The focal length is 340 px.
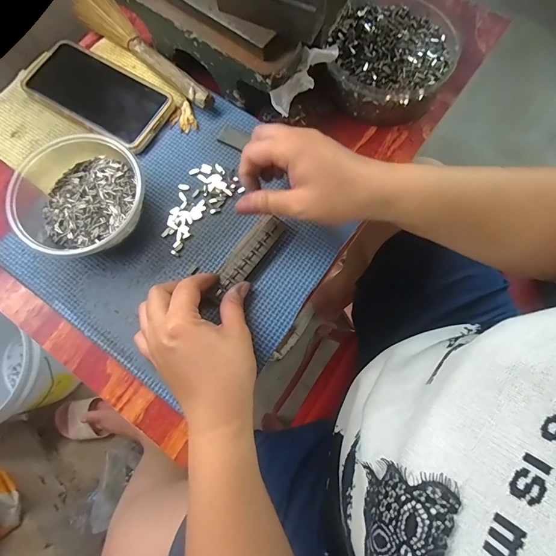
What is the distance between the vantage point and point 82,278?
0.319 metres

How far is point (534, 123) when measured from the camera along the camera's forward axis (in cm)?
141.3

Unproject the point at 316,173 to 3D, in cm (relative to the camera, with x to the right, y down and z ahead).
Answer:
(2.8, -7.6, 24.6)

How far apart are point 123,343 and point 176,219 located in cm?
12.6

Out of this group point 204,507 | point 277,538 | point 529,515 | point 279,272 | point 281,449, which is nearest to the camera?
point 529,515

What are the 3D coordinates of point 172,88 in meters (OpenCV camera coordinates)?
(-0.116, -0.209, 0.372)

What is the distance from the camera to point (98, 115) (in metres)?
0.354

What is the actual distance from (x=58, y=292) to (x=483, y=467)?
0.352 m

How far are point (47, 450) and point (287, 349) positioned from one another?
0.706 m

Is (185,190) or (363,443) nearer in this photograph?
(363,443)

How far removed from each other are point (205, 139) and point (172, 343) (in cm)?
22.5

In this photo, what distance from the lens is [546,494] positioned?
15.3cm

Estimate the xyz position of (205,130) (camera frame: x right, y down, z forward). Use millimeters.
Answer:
(-77, -157, 358)

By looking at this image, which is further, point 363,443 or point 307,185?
point 363,443

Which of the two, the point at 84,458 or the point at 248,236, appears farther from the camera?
the point at 84,458

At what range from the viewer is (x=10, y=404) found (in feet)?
2.269

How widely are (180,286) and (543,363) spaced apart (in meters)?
0.237

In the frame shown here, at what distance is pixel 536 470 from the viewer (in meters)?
0.158

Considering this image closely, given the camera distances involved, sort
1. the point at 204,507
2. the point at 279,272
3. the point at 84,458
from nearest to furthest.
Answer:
the point at 204,507, the point at 279,272, the point at 84,458

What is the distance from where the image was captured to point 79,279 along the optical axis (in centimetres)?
32.0

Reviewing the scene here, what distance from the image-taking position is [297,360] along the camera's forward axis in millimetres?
1056

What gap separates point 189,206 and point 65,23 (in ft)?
1.268

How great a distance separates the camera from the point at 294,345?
1061mm
